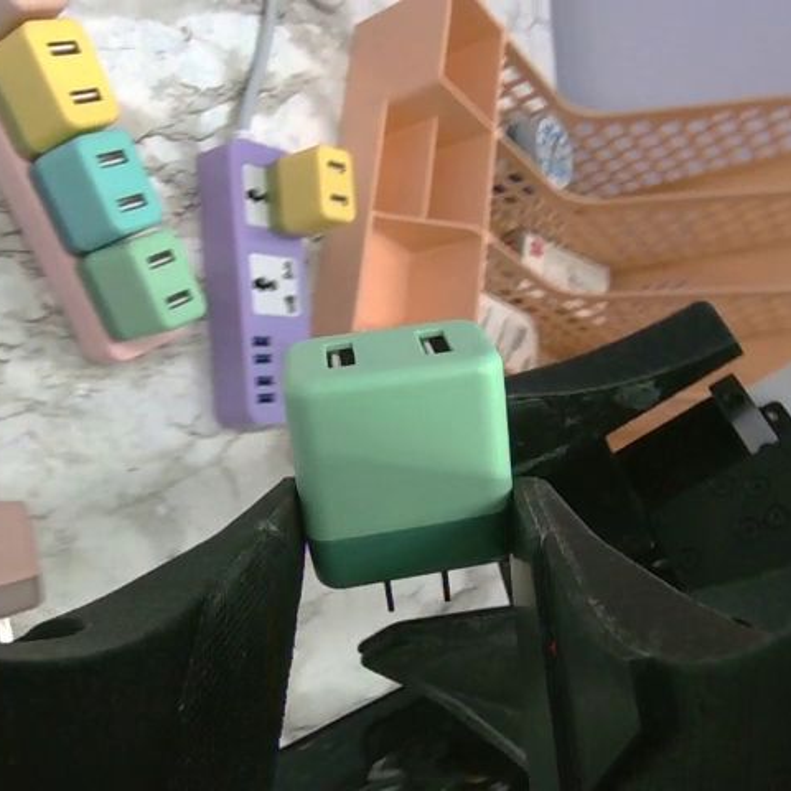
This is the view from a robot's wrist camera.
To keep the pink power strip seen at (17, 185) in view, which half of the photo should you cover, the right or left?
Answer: right
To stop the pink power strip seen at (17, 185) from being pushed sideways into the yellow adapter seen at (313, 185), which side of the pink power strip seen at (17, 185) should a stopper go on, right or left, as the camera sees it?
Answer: right
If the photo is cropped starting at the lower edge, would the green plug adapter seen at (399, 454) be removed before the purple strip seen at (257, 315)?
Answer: yes
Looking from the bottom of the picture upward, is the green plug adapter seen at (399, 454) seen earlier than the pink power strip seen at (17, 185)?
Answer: yes
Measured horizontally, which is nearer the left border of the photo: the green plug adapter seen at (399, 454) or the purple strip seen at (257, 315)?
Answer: the purple strip
